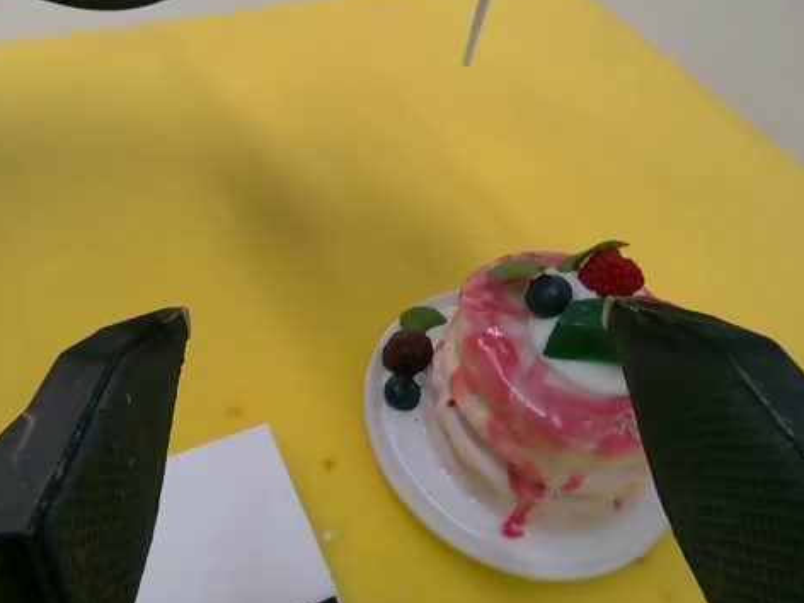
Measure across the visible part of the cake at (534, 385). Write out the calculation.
Actual span ≈ 9.0 cm
Endpoints: (533, 253), (536, 526)
Span in the image = √((536 - 533)² + (526 - 253)²) = 273 px
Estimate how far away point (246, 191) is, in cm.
33.1
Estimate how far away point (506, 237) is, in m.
0.333
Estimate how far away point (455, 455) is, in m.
0.227
